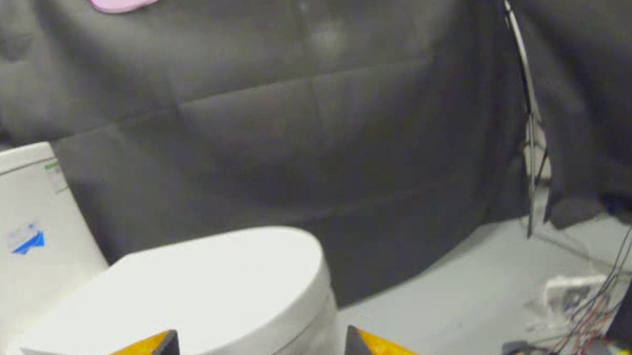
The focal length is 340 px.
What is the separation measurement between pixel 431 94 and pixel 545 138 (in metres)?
0.49

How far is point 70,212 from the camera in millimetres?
541

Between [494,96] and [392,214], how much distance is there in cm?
50.5

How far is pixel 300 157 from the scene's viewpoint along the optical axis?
77.3cm

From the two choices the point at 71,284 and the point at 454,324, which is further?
the point at 454,324

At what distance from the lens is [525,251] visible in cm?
87.3

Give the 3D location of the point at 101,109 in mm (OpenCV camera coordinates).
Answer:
(-480, -192, 667)

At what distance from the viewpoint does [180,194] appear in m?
0.73

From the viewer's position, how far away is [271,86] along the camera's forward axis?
0.73 meters

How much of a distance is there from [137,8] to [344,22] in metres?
0.49

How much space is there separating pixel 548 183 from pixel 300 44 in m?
1.06

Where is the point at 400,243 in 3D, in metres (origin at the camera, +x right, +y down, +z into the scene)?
(0.229, 0.197, 0.886)

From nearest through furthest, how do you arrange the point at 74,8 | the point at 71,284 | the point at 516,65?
the point at 71,284, the point at 74,8, the point at 516,65

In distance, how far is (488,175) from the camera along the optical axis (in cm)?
95.2

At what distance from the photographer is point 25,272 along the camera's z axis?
383mm

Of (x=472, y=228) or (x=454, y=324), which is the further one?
(x=472, y=228)

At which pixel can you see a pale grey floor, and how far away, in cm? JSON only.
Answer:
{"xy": [429, 318], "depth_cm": 71.8}

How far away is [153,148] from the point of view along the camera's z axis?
0.70 metres

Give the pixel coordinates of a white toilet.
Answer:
(180,320)
